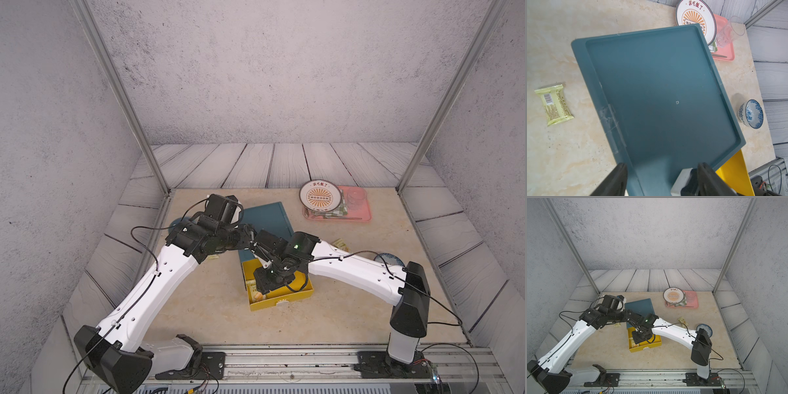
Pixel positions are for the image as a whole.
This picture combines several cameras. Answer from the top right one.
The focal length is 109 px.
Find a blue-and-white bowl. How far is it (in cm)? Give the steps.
Pixel: (752, 114)
Endpoints: (742, 104), (762, 124)
Size in the image = √((762 − 742)² + (124 − 104)²) = 28 px
Real size ≈ 12.2 cm
Depth = focal length × real size / size in the image = 109 × 12.2 / 28 = 47.5 cm
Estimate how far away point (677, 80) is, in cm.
15.2
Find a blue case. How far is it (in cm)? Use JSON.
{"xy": [659, 85], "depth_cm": 14.2}
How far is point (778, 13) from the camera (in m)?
0.529
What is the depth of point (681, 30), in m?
0.166
